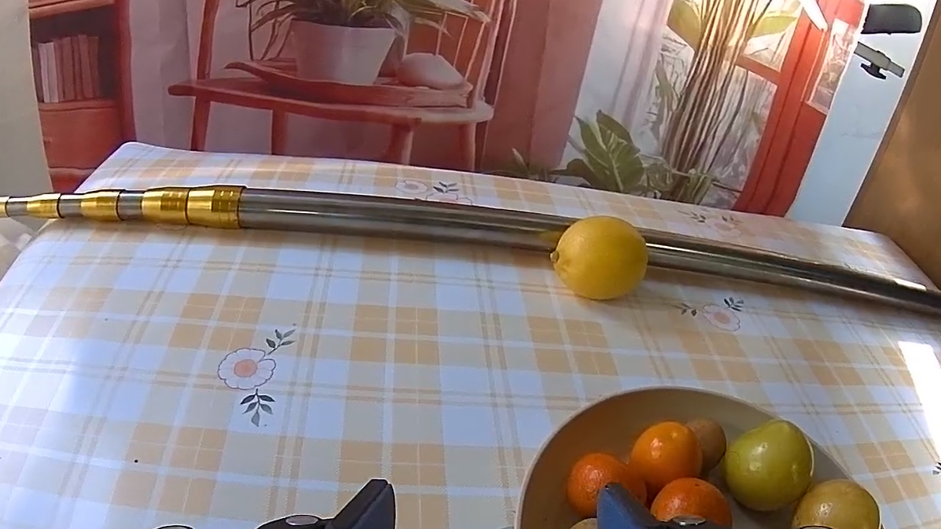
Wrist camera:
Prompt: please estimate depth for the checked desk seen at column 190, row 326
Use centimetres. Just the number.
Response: 30.8

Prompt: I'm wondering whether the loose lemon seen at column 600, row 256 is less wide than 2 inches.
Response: No

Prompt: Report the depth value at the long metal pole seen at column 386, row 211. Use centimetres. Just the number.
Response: 39.4

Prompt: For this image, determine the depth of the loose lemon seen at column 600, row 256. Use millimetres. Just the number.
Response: 366

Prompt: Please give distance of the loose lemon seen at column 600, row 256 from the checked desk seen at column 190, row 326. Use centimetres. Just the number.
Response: 25.3

